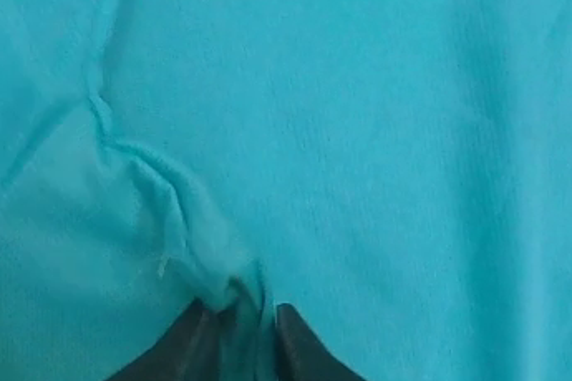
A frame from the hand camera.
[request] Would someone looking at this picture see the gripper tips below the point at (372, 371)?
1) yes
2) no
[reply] 2
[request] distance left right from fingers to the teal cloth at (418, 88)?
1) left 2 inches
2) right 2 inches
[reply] 2
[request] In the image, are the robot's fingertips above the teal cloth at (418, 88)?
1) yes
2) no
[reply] 2
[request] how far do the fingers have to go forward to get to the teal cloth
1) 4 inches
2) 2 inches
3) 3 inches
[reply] 3
